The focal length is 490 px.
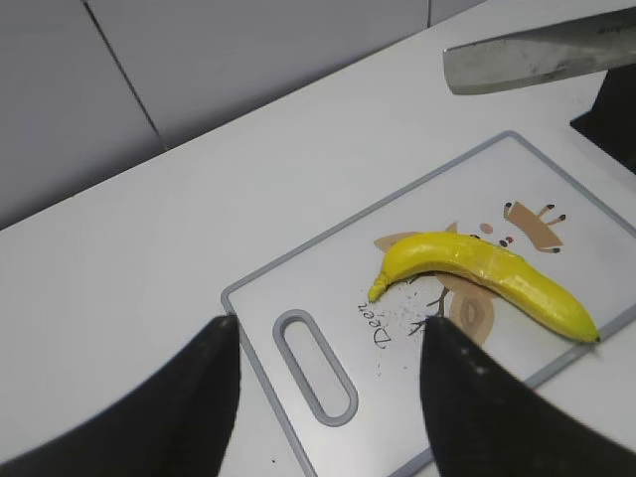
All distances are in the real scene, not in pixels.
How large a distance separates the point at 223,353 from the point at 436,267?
1.214ft

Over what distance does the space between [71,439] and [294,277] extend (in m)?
0.412

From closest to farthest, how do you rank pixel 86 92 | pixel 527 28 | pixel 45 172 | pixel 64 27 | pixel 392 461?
1. pixel 392 461
2. pixel 64 27
3. pixel 86 92
4. pixel 45 172
5. pixel 527 28

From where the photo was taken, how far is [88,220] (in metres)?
0.562

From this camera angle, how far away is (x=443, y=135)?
561 millimetres

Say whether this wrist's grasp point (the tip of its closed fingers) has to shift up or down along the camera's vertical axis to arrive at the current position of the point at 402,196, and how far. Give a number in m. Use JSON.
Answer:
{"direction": "up", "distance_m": 0.061}

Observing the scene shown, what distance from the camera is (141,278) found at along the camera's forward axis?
1.669ft

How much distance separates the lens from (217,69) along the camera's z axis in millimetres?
581

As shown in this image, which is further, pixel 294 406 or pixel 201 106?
pixel 201 106

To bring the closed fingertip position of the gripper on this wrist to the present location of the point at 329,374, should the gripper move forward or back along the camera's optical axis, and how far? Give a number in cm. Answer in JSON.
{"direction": "forward", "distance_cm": 30.6}

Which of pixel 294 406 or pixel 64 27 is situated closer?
pixel 294 406

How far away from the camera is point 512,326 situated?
0.424 m

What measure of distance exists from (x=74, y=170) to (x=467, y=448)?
0.606 m

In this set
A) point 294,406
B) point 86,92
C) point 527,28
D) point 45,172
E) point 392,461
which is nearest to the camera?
point 392,461

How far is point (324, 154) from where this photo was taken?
1.868 ft

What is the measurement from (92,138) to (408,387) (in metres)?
0.444

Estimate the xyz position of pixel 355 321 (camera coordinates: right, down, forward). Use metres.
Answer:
(0.031, 0.090, 0.445)

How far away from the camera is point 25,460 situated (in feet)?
0.207

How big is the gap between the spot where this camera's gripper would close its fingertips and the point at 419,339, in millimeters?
327

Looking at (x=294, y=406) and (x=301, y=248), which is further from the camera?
(x=301, y=248)

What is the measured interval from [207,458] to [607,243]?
1.523ft

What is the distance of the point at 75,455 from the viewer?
0.064 metres

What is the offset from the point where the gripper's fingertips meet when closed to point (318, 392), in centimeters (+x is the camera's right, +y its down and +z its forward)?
(-0.4, 11.2, 29.8)

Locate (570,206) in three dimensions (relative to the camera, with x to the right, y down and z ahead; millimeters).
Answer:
(245, -17, 483)

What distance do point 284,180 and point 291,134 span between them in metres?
0.071

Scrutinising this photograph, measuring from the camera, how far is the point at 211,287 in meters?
0.492

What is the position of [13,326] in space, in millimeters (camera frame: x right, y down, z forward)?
(-312, 104, 499)
